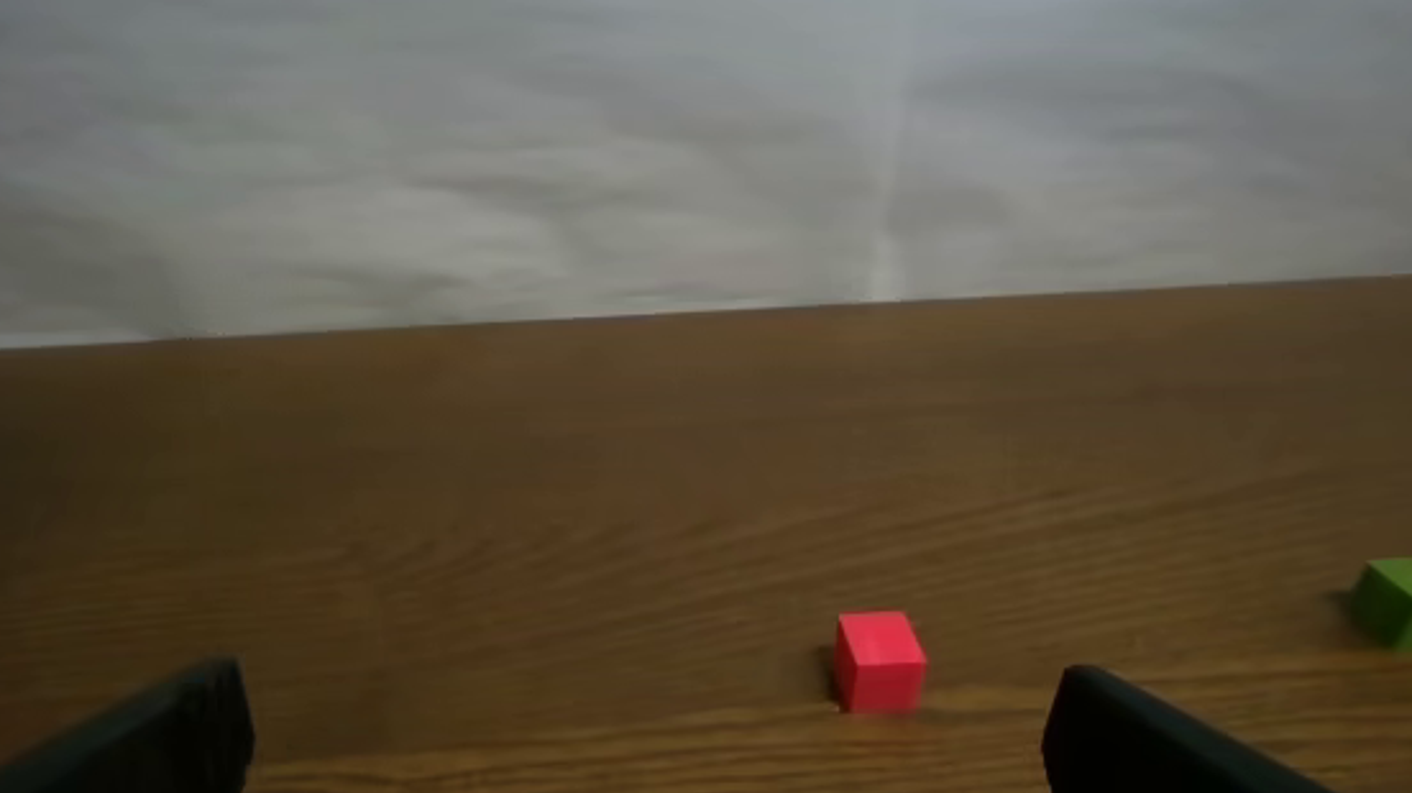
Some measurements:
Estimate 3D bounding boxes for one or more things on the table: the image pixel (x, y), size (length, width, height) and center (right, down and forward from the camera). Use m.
1. red cube: [881, 663], [0.029, 0.025, 0.027], [0.065, 0.103, 0.323] m

